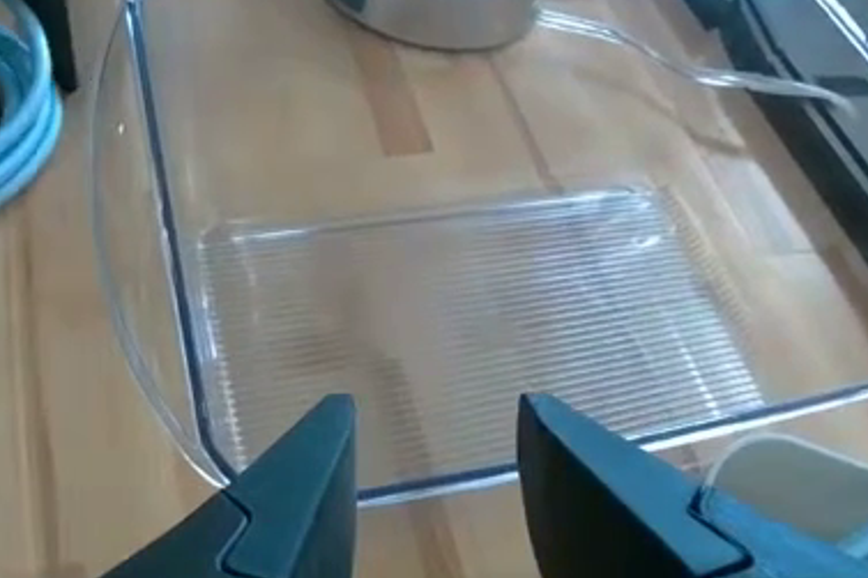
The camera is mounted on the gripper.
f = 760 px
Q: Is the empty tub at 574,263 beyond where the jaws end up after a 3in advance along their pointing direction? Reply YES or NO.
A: YES
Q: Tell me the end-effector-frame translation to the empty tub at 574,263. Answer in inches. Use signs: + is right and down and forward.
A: 2.6, 1.3, 7.7
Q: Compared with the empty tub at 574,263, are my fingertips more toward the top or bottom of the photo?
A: bottom
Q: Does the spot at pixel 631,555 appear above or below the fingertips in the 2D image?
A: below
